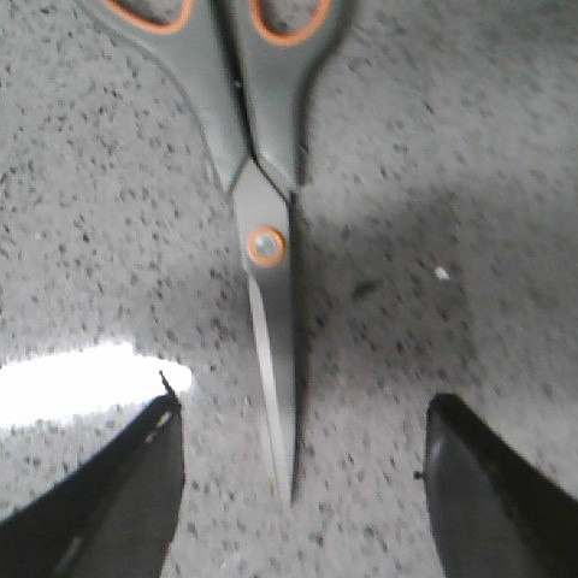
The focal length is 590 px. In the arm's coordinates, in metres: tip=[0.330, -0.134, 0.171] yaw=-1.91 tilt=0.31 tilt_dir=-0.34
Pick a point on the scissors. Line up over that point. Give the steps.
Scissors: at (264, 181)
Going straight down, the gripper lands at: (311, 373)
Gap right in the image: about -0.011 m
Gap up in the image: about 0.056 m
Image right, in the arm's axes = (cos(yaw), sin(yaw)) = (cos(-1.91), sin(-1.91)) = (-0.333, -0.943)
Image up, in the arm's axes = (-sin(yaw), cos(yaw)) = (0.943, -0.333)
Move = gap right * image right + gap up * image up = -0.011 * (-0.333, -0.943) + 0.056 * (0.943, -0.333) = (0.056, -0.008) m
New position = tip + move = (0.330, -0.134) + (0.056, -0.008) = (0.386, -0.142) m
Length of the move = sqrt(0.056^2 + (-0.008)^2) = 0.057 m
Already lined up (within 0.02 m)? 0.057 >= 0.02, so no
